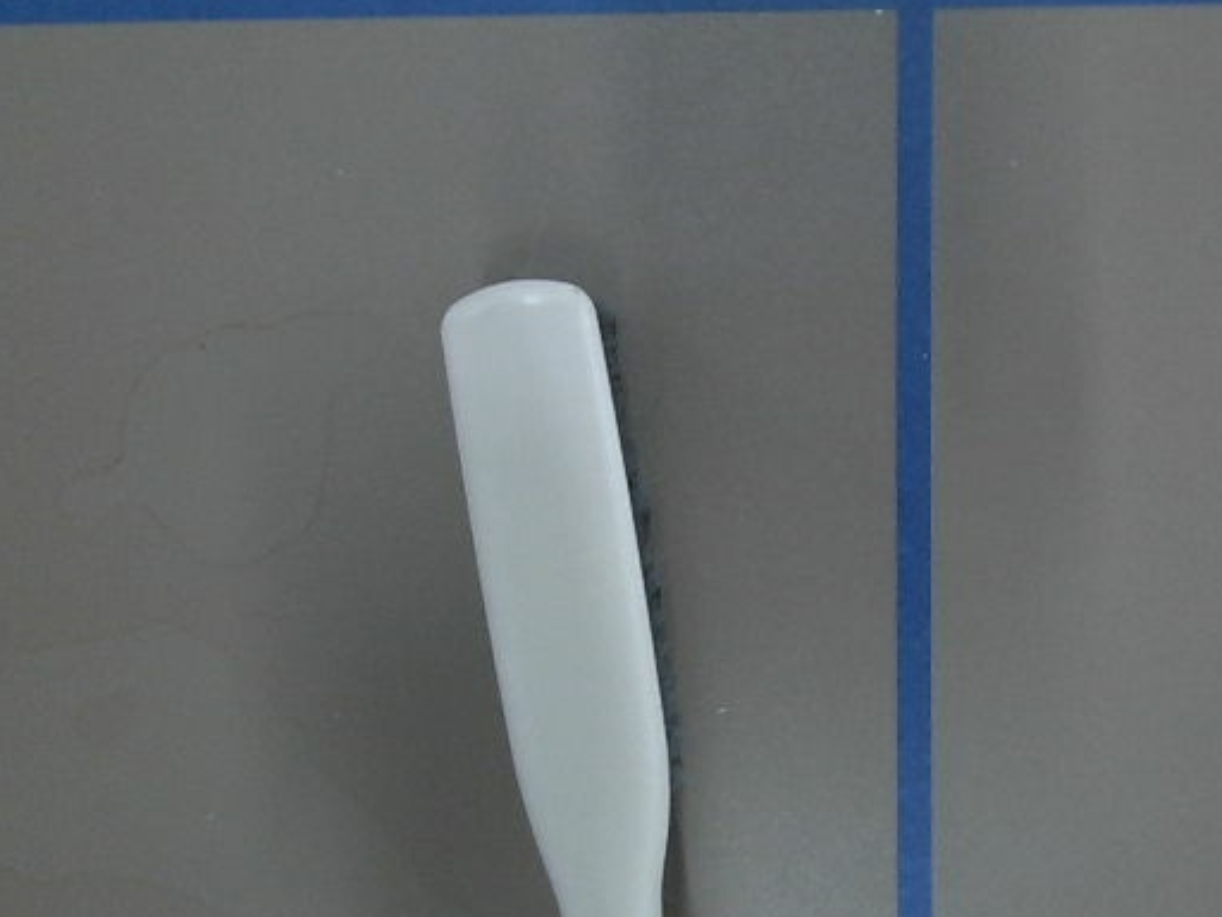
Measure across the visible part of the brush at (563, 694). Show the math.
Real size ≈ 4.2 cm
Opposite edges: (502, 705), (659, 678)
Apparent size = √((659 - 502)² + (705 - 678)²) = 159 px
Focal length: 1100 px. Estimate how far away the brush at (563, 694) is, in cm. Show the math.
Distance from the camera = focal length × real size / apparent size = 1100 × 4.2 / 159 = 29.1 cm
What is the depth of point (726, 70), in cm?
31.6
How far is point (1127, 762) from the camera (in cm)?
32.0
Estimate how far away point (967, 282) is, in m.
0.316
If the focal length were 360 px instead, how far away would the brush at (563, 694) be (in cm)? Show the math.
Distance from the camera = focal length × real size / apparent size = 360 × 4.2 / 159 = 9.5 cm
